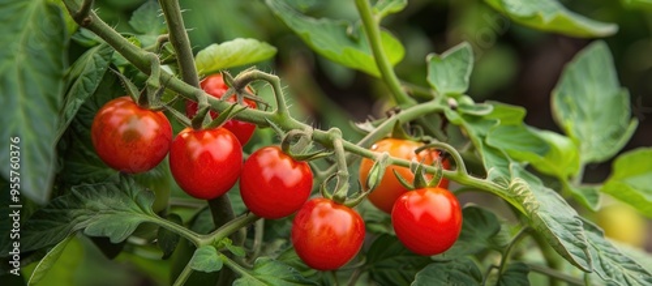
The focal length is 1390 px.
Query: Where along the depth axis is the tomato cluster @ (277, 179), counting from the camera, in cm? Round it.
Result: approx. 46 cm
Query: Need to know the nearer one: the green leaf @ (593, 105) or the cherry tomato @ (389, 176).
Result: the cherry tomato
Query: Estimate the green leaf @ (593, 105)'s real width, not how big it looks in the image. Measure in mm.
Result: approx. 35 mm
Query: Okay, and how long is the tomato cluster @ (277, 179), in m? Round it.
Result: approx. 0.13 m
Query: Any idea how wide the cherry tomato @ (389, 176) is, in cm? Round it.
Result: approx. 3 cm
